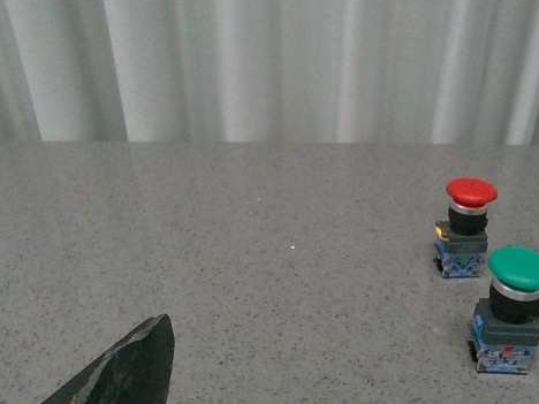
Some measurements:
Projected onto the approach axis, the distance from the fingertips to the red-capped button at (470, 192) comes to 234 millimeters.
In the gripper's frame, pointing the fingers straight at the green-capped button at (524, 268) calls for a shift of 113 millimeters right and 81 millimeters down.
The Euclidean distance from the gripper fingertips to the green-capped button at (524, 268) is 196 millimeters.
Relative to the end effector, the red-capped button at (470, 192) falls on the right.
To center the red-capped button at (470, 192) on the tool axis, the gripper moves 110 millimeters right and 79 millimeters down.
